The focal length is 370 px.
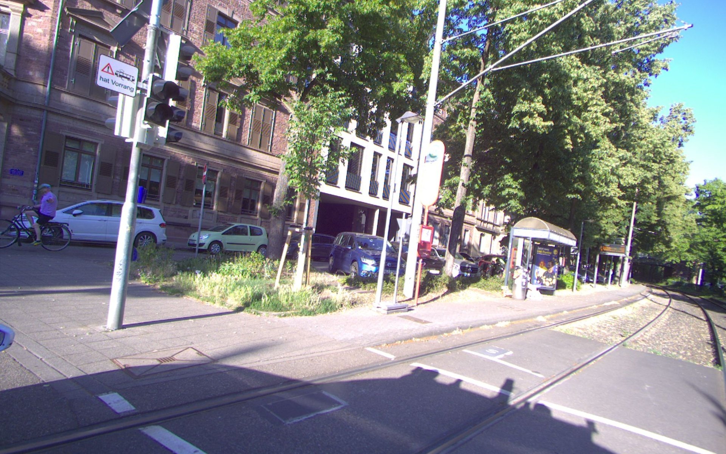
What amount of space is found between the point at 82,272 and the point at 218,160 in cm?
1313

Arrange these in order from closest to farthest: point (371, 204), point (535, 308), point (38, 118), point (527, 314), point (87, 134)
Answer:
point (527, 314)
point (535, 308)
point (38, 118)
point (87, 134)
point (371, 204)

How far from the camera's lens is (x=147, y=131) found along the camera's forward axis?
447 cm

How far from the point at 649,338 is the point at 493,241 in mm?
38967

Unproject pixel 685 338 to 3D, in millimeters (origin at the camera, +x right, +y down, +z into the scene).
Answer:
(9710, 2937, 11285)

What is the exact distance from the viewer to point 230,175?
65.8 ft

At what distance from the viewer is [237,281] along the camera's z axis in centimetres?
766

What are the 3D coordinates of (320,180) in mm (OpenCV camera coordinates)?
(-934, -1153, 7857)

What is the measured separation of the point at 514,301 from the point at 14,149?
19.4 m

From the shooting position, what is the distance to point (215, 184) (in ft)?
65.3

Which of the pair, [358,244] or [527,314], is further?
[358,244]

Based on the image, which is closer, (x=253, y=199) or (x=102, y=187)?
(x=102, y=187)

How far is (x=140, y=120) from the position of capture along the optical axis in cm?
454

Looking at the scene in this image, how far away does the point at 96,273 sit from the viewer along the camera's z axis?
766 cm

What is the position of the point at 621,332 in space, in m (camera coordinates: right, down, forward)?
(7.61, 2.72, 11.08)

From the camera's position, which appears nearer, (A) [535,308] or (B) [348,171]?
(A) [535,308]

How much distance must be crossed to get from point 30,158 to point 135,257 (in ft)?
46.8

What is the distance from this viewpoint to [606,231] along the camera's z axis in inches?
1486

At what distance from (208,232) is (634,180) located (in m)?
20.9

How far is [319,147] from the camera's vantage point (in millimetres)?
7712

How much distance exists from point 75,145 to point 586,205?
35.2 m

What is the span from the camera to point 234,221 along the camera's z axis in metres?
20.7

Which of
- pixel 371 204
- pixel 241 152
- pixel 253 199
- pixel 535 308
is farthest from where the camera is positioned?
pixel 371 204
